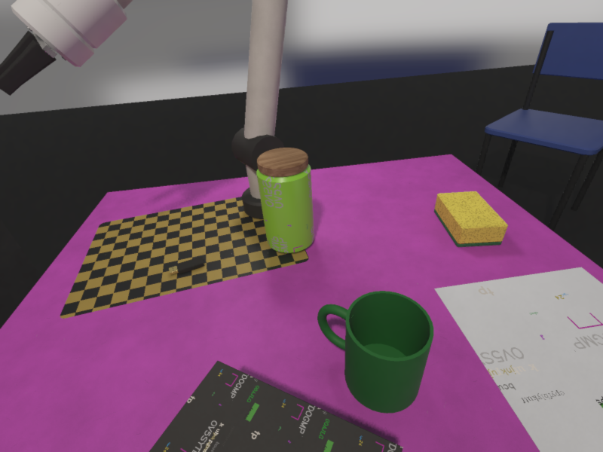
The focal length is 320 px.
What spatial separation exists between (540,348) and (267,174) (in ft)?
1.223

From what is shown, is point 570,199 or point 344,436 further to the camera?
point 570,199

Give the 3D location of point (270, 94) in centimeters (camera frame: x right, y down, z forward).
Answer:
(-4.8, -20.3, 49.8)

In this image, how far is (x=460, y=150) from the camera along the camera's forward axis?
2.451m

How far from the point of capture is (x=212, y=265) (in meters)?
0.494

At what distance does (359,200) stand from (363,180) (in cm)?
8.4

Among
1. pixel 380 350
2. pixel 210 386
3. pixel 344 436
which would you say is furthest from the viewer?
pixel 380 350

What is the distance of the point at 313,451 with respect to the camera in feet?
0.740

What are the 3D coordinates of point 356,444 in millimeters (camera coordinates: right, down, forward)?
(39, 155, 227)

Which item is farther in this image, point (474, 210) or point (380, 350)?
point (474, 210)

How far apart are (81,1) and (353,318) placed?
41.1 cm

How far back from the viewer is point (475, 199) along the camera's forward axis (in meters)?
0.531

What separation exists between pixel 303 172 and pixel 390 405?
0.290 metres

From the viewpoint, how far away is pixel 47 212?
6.799ft

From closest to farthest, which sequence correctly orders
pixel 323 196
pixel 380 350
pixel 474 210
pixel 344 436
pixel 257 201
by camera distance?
pixel 344 436
pixel 380 350
pixel 474 210
pixel 257 201
pixel 323 196

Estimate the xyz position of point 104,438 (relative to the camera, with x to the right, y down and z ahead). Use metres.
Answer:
(-0.185, 0.199, 0.302)

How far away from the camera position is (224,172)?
2.401 metres

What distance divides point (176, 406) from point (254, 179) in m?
0.358

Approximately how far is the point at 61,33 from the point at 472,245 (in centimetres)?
57.1

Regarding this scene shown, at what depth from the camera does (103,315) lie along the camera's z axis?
42.6 cm

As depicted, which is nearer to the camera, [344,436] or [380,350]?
[344,436]

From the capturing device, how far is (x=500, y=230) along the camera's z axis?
1.553ft

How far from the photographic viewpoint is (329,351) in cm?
36.1
